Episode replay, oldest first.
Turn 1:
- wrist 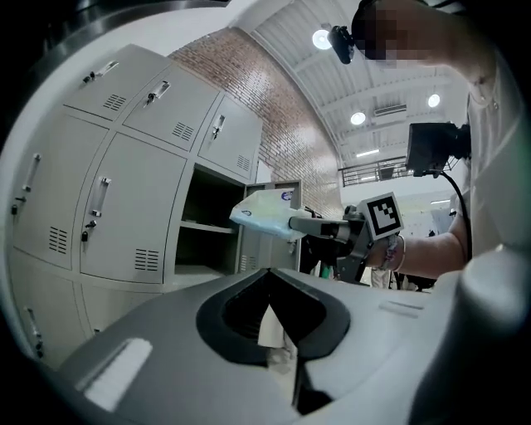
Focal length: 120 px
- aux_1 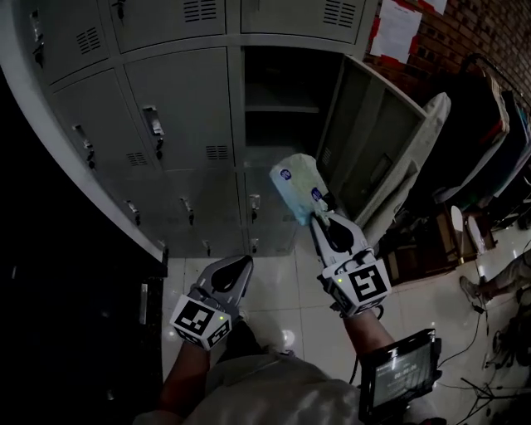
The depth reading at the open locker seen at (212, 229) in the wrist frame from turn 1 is 47.5 centimeters.
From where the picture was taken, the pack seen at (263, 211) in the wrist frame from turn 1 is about 26.0 centimeters away.
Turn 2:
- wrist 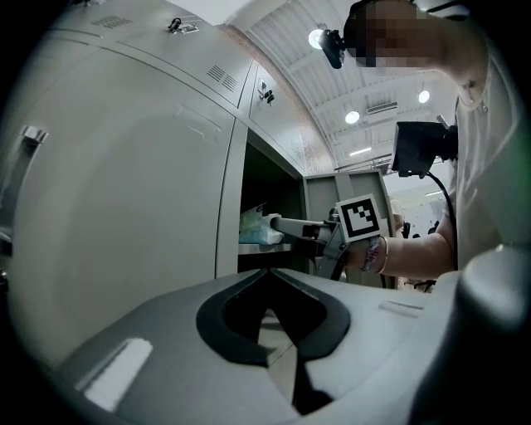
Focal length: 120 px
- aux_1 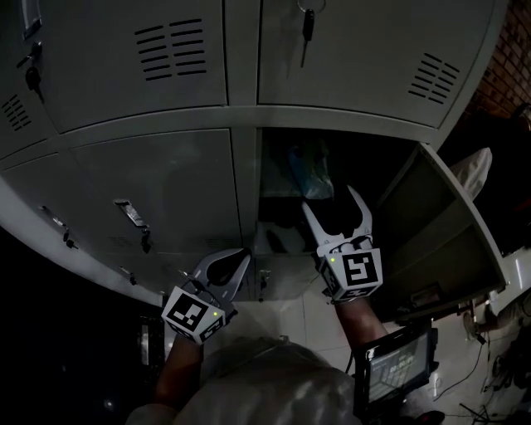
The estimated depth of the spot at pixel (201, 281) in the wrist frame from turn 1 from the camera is 39.5 centimeters.
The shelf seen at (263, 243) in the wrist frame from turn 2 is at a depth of 25.5 centimeters.
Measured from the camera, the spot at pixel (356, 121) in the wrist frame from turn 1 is 319.6 centimeters away.
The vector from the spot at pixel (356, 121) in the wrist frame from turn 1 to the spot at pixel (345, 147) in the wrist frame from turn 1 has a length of 147.6 centimeters.
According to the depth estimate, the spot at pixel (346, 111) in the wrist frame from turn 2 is 324.6 centimeters from the camera.
